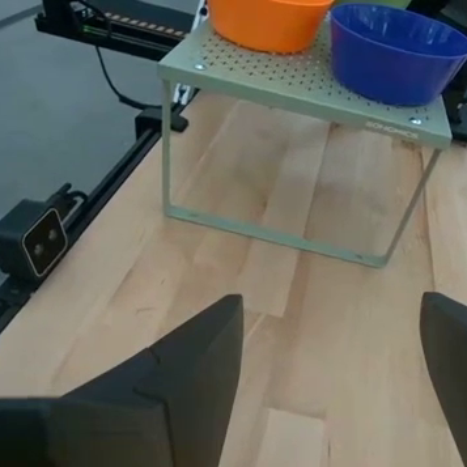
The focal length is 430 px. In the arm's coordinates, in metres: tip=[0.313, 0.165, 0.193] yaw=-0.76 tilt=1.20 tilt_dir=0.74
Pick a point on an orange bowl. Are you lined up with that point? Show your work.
Orange bowl: pixel (268, 25)
Where the gripper would land if it went straight down: below the image
Offset right in the image ≈ -0.030 m
Offset up in the image ≈ 0.308 m
Image right, in the arm's axes = (cos(yaw), sin(yaw)) = (cos(-0.76), sin(-0.76)) = (0.725, -0.689)
Image up, in the arm's axes = (-sin(yaw), cos(yaw)) = (0.689, 0.725)
Move = offset right · image right + offset up · image up = -0.030 · (0.725, -0.689) + 0.308 · (0.689, 0.725) = (0.190, 0.244) m
Goal = tip + move = (0.313, 0.165) + (0.190, 0.244) = (0.503, 0.409) m
Length of the move = √(0.190² + 0.244²) = 0.309 m
Lined up (within 0.02 m)? 0.309 ≥ 0.02, so no
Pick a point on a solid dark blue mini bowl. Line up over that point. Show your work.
Solid dark blue mini bowl: pixel (399, 52)
Where the gripper would land if it went straight down: below the image
Offset right in the image ≈ 0.066 m
Offset up in the image ≈ 0.243 m
Image right, in the arm's axes = (cos(yaw), sin(yaw)) = (cos(-0.76), sin(-0.76)) = (0.725, -0.689)
Image up, in the arm's axes = (-sin(yaw), cos(yaw)) = (0.689, 0.725)
Move = offset right · image right + offset up · image up = 0.066 · (0.725, -0.689) + 0.243 · (0.689, 0.725) = (0.215, 0.131) m
Goal = tip + move = (0.313, 0.165) + (0.215, 0.131) = (0.528, 0.296) m
Length of the move = √(0.215² + 0.131²) = 0.252 m
Already lined up (within 0.02 m)? 0.252 ≥ 0.02, so no
